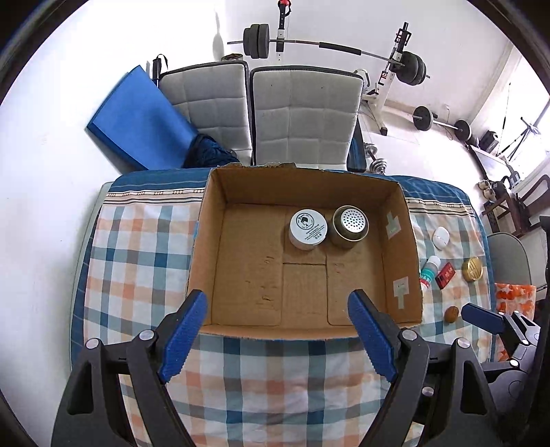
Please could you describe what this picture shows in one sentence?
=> A wide-angle view shows an open cardboard box with two round containers in it on a bed, with small items to the right, black gripper parts in the foreground, and chairs and barbells in the background.
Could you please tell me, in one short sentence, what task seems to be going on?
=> The robot seems to be sorting small items into or out of an open container.
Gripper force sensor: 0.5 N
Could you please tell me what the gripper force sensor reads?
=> It reads 0.5 N.
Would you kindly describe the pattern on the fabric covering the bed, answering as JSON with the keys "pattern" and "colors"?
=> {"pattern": "plaid", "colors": ["white", "blue", "orange"]}
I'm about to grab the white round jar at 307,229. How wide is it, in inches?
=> 2.7 inches
